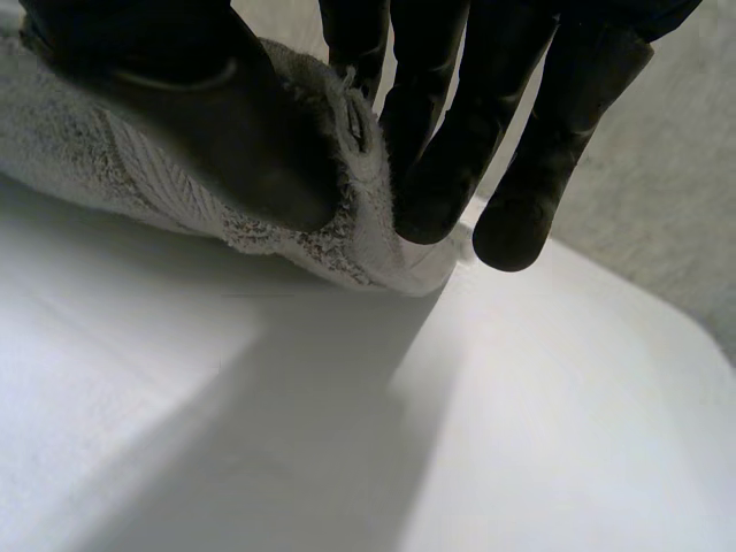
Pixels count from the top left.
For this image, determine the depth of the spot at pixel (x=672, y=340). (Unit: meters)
0.480m.
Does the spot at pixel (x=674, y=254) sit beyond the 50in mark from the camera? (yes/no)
No.
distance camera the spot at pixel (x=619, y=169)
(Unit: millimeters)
566mm.
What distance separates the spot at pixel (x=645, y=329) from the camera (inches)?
18.5in.
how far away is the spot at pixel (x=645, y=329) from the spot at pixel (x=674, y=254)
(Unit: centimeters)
17.0cm.
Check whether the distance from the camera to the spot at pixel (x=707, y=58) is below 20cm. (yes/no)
No.
